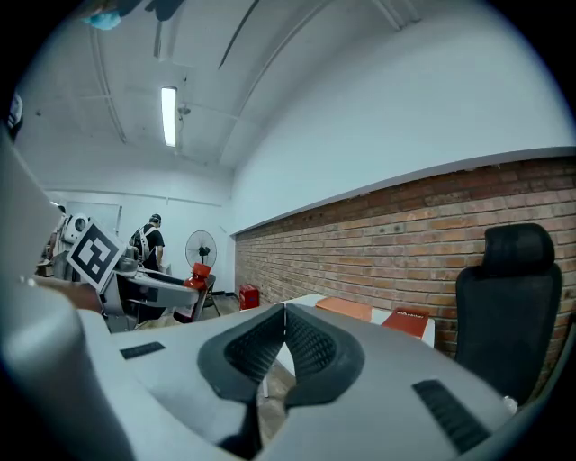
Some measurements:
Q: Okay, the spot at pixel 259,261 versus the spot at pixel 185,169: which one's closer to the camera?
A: The spot at pixel 259,261.
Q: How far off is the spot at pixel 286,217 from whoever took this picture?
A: 1.40 meters.
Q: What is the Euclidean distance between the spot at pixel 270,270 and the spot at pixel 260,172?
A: 1.28 meters.
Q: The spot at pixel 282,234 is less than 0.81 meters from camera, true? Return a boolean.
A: False
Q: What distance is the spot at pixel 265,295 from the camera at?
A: 1.59 meters.
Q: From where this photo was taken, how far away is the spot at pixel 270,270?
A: 1.56 meters.
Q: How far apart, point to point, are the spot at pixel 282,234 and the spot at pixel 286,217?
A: 0.19 meters.
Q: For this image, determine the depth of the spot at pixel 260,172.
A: 1.73 meters.
